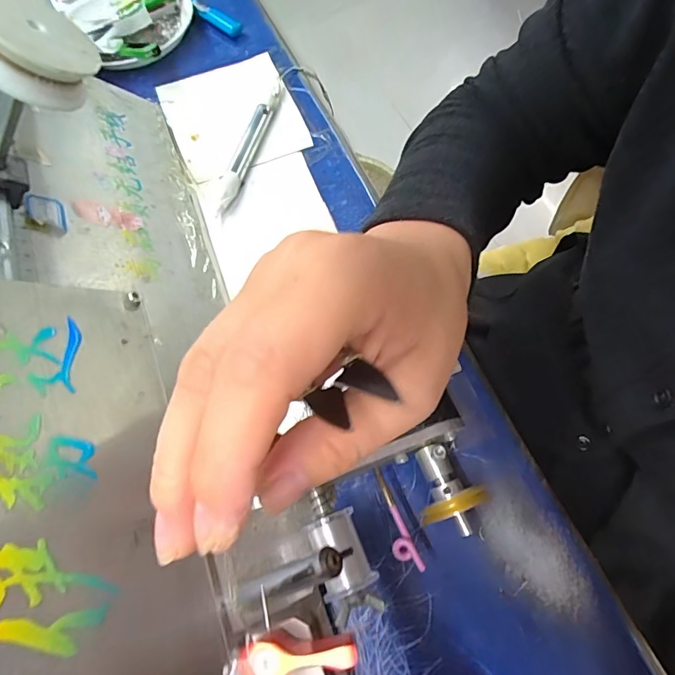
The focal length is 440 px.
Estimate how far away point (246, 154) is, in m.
0.370
